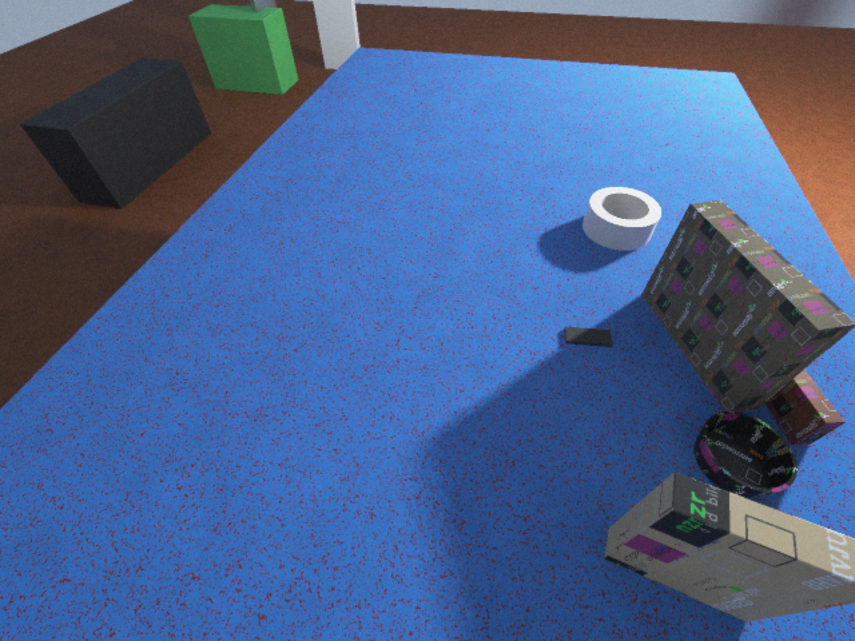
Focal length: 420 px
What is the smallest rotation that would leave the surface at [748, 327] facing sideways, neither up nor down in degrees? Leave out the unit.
0

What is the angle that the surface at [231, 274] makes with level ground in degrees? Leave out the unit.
0

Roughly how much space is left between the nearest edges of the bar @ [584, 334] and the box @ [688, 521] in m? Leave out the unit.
0.236

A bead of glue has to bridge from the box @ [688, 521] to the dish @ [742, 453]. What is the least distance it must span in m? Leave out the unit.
0.082

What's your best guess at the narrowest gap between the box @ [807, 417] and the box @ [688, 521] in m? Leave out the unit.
0.181

